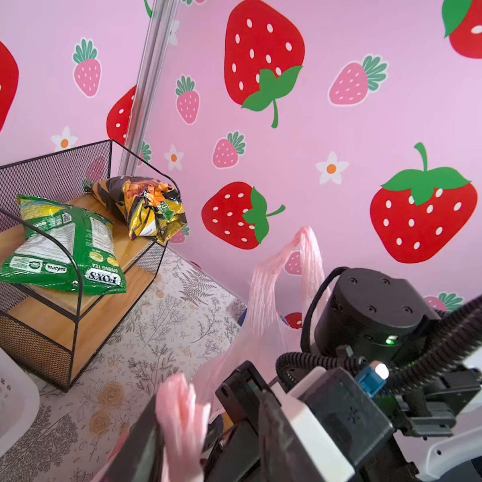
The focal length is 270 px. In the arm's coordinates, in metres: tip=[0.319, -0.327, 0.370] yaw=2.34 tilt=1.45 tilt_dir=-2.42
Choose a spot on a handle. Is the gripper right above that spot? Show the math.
Handle: pixel (181, 408)
Going straight down, the gripper lands at: (198, 427)
Offset right in the picture ≈ -0.008 m
Offset up in the picture ≈ 0.002 m
Picture right, in the arm's axes = (cos(yaw), sin(yaw)) = (cos(2.34), sin(2.34)) = (-0.696, 0.718)
Picture up, in the arm's axes = (-sin(yaw), cos(yaw)) = (-0.718, -0.696)
Move = offset right * picture right + offset up * picture up = -0.008 * (-0.696, 0.718) + 0.002 * (-0.718, -0.696) = (0.004, -0.007) m
New position = tip + move = (0.319, -0.327) + (0.004, -0.007) = (0.323, -0.334) m
Length of the move = sqrt(0.004^2 + (-0.007)^2) = 0.008 m
Lined up (within 0.02 m)? 0.008 < 0.02, so yes
